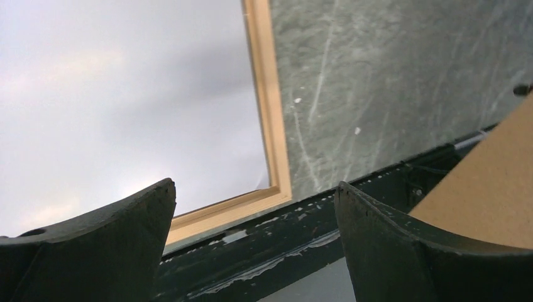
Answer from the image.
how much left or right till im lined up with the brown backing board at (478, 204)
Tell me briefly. Looks like 15 cm to the right.
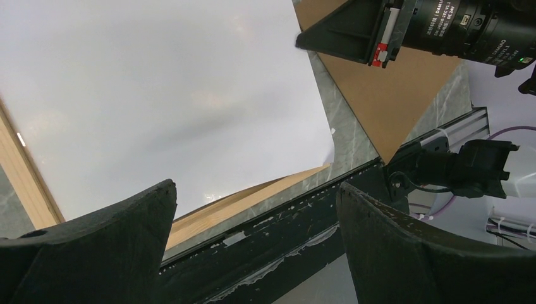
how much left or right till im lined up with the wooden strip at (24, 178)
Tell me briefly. Looks like 21 cm to the left.
